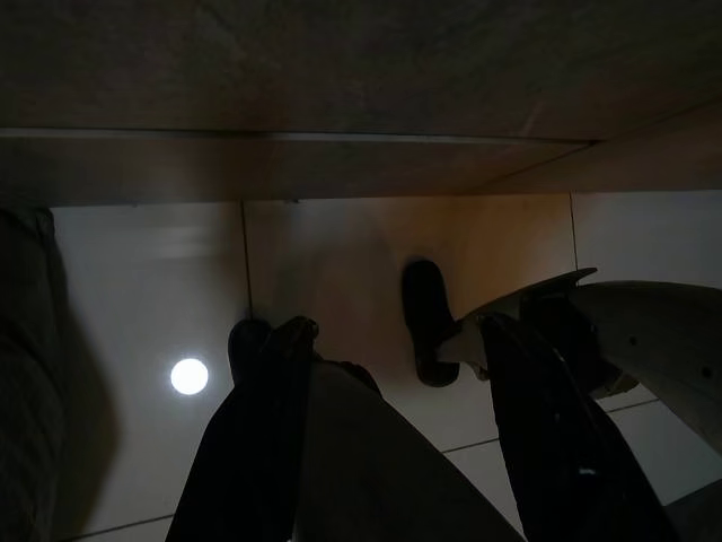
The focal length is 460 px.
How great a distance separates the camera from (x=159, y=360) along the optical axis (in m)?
0.576

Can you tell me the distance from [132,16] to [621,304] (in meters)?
0.323

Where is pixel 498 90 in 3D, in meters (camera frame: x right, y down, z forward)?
(0.081, -0.107, 0.278)

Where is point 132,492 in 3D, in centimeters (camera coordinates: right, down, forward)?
(-28.7, 27.9, 55.6)

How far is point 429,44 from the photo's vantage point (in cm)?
21.1

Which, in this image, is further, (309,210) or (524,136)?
(309,210)

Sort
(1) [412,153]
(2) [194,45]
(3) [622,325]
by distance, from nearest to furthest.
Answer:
(2) [194,45] → (3) [622,325] → (1) [412,153]

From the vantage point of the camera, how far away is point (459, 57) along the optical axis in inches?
8.89

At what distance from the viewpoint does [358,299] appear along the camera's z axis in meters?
0.658

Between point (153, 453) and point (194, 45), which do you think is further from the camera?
point (153, 453)

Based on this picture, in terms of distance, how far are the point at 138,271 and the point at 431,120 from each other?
0.430 meters

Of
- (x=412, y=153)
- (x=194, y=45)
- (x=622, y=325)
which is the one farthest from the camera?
(x=412, y=153)

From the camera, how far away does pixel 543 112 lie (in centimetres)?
32.6

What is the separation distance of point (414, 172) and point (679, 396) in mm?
321

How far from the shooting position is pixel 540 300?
14.80 inches

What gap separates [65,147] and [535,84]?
1.011 feet

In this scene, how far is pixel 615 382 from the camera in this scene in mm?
346

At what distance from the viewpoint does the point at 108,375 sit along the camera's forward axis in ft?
1.810

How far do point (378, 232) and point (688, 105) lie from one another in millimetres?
406

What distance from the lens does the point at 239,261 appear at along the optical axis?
0.610 m

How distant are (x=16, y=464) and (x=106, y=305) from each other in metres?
0.228

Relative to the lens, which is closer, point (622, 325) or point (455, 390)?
point (622, 325)

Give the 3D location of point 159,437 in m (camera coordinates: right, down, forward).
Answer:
(-0.260, 0.216, 0.573)
